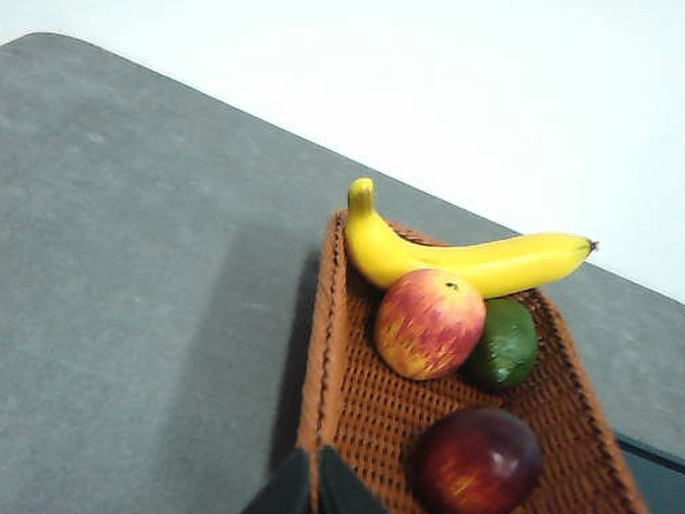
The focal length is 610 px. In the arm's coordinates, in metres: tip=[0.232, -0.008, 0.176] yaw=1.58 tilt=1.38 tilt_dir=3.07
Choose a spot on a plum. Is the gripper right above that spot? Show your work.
Plum: at (479, 463)
Spot straight below the gripper: below the picture
Error right in the picture ≈ 0.127 m
Error up in the picture ≈ 0.134 m
Picture right, in the arm's axes = (cos(yaw), sin(yaw)) = (cos(1.58), sin(1.58)) = (-0.009, 1.000)
Picture up, in the arm's axes = (-sin(yaw), cos(yaw)) = (-1.000, -0.009)
Move = error right * picture right + error up * picture up = 0.127 * (-0.009, 1.000) + 0.134 * (-1.000, -0.009) = (-0.135, 0.126) m
Target = tip + move = (0.232, -0.008) + (-0.135, 0.126) = (0.097, 0.118) m
Distance to move = sqrt((-0.135)^2 + 0.126^2) = 0.185 m
Lined up (within 0.02 m)? 0.185 >= 0.02, so no
